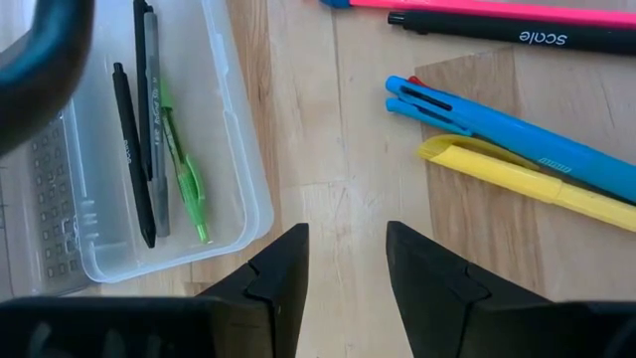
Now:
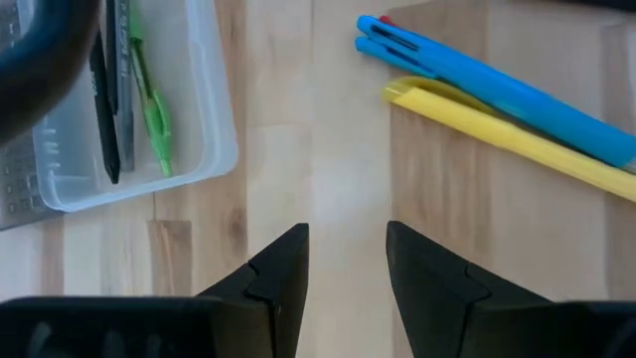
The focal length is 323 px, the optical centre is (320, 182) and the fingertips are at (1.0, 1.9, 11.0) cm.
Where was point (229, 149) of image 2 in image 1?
[265, 212]
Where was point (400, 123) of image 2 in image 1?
[438, 181]
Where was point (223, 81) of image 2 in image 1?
[255, 146]
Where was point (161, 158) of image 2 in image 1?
[197, 223]
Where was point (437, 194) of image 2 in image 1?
[483, 251]
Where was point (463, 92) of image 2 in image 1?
[501, 149]
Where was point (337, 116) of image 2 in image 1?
[372, 175]
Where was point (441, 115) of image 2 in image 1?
[481, 173]
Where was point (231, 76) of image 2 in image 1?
[261, 138]
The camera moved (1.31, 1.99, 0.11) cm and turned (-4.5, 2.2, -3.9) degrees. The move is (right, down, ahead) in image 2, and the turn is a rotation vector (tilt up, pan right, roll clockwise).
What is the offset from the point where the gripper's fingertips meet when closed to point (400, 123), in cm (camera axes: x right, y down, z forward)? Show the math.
Same point in image 1: (438, 181)
Lens distortion: small
Without the rotation = (438, 181) rotated by (4.5, -2.2, 3.9) degrees = (425, 163)
Shift in y = 163 - 123 = 40 px
Pixels from centre = 163 - 182 = -19 px
Depth = (focal length * move down - pixels from centre * move ahead) / shift = (323 * 1.99 - (-19) * 0.11) / 40 = (642.77 - (-2.09)) / 40 = 644.86 / 40 = 16.1 cm
Right of the camera = (x - centre x) * depth / focal length = (400 - 320) * 16.1 / 323 = 4.0 cm
Down from the camera = (y - centre y) * depth / focal length = (123 - 182) * 16.1 / 323 = -2.9 cm
From the fingertips = (right, down, depth) - fingertips = (4.0, -2.9, 16.1) - (1.0, 1.9, 11.0) = (3.0, -4.8, 5.1) cm
Between the fingers? no
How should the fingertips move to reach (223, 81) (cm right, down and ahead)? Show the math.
Same point in image 1: (255, 146)
Lens distortion: small
Without the rotation = (255, 146) rotated by (4.5, -2.2, 3.9) degrees = (245, 115)
Shift in y = 115 - 81 = 34 px
Pixels from centre = 115 - 182 = -67 px
Depth = (focal length * move down - pixels from centre * move ahead) / shift = (323 * 1.99 - (-67) * 0.11) / 34 = (642.77 - (-7.37)) / 34 = 650.14 / 34 = 19.1 cm
Right of the camera = (x - centre x) * depth / focal length = (223 - 320) * 19.1 / 323 = -5.7 cm
Down from the camera = (y - centre y) * depth / focal length = (81 - 182) * 19.1 / 323 = -6.0 cm
From the fingertips = (right, down, depth) - fingertips = (-5.7, -6.0, 19.1) - (1.0, 1.9, 11.0) = (-6.7, -7.9, 8.1) cm
Between the fingers? no
